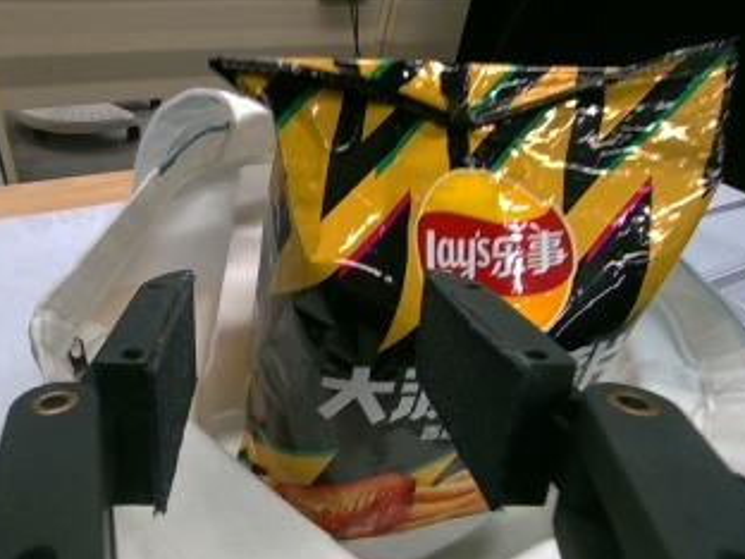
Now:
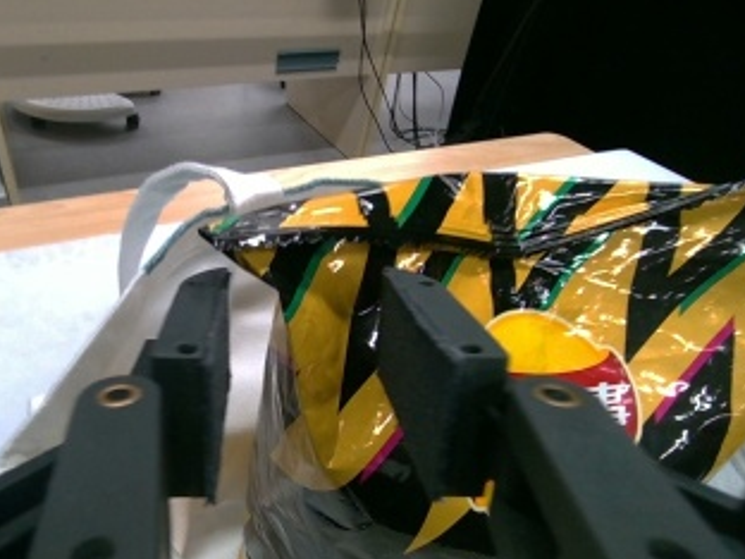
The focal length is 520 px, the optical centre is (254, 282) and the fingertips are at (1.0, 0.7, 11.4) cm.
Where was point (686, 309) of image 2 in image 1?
[612, 171]
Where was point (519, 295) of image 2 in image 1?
[472, 158]
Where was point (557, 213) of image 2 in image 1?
[502, 94]
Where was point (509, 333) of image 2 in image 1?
[464, 186]
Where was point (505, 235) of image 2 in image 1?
[459, 111]
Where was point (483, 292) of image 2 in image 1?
[441, 153]
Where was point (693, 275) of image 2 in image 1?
[614, 147]
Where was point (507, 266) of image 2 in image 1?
[462, 135]
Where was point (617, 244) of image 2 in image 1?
[553, 118]
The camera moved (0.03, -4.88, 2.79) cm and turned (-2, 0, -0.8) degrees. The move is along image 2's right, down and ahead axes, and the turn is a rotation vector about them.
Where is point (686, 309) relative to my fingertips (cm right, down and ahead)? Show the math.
Match in image 1: (612, 171)
Lens distortion: small
Corrected for the turn = (612, 171) rotated by (2, 0, 0.8) degrees = (617, 157)
Parallax in y = 157 - 309 = -152 px
Pixels from centre = 157 - 282 = -125 px
Depth = (focal length × move down - pixels from centre × move ahead) / parallax = (520 × (-4.88) - (-125) × 2.79) / (-152) = (-2537.6 - (-348.75)) / (-152) = -2188.85 / (-152) = 14.4 cm
Right of the camera = (x - centre x) × depth / focal length = (686 - 254) × 14.4 / 520 = 12.0 cm
Down from the camera = (y - centre y) × depth / focal length = (309 - 282) × 14.4 / 520 = 0.7 cm
From the fingertips = (right, down, depth) - fingertips = (12.0, 0.7, 14.4) - (1.0, 0.7, 11.4) = (11.0, 0.0, 3.0) cm
Is that point where the fingertips would close? no
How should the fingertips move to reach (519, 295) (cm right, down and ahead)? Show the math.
Match in image 1: (472, 158)
Lens distortion: small
Corrected for the turn = (472, 158) rotated by (2, 0, 0.8) degrees = (476, 142)
Parallax in y = 142 - 295 = -153 px
Pixels from centre = 142 - 282 = -140 px
Depth = (focal length × move down - pixels from centre × move ahead) / parallax = (520 × (-4.88) - (-140) × 2.79) / (-153) = (-2537.6 - (-390.6)) / (-153) = -2147 / (-153) = 14.0 cm
Right of the camera = (x - centre x) × depth / focal length = (519 - 254) × 14.0 / 520 = 7.1 cm
Down from the camera = (y - centre y) × depth / focal length = (295 - 282) × 14.0 / 520 = 0.3 cm
From the fingertips = (right, down, depth) - fingertips = (7.1, 0.3, 14.0) - (1.0, 0.7, 11.4) = (6.1, -0.4, 2.6) cm
Is that point where the fingertips would close? no
